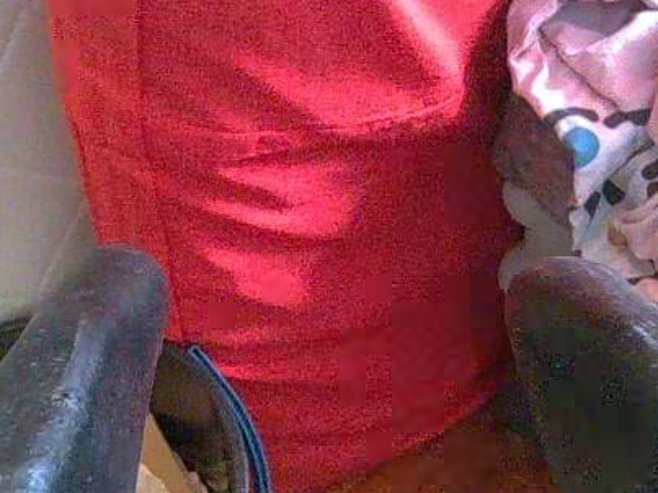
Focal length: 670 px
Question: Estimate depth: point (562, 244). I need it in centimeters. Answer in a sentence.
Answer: The camera is separated from point (562, 244) by 58.5 cm.

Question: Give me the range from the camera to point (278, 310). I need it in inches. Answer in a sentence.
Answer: Point (278, 310) lies at roughly 19.5 in from the camera.

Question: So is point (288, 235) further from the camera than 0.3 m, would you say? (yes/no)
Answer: yes

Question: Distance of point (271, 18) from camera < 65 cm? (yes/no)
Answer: yes

